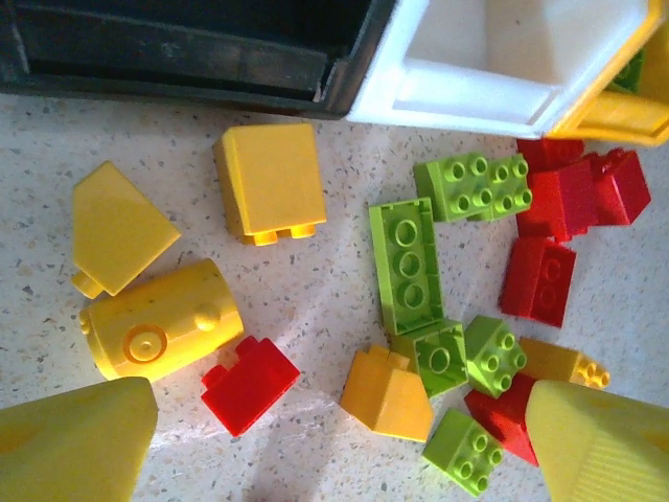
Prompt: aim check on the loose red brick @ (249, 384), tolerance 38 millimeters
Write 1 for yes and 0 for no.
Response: 0

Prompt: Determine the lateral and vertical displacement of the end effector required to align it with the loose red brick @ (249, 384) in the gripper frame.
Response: left: 3.3 centimeters and down: 3.7 centimeters

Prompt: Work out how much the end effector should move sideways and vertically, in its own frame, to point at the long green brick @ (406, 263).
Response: right: 3.3 centimeters and down: 2.6 centimeters

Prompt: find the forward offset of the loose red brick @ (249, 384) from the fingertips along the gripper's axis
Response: approx. 4.0 centimeters

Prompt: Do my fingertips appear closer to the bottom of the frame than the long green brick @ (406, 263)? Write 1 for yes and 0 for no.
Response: 1

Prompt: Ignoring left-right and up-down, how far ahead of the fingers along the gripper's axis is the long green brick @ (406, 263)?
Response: approx. 11.4 centimeters

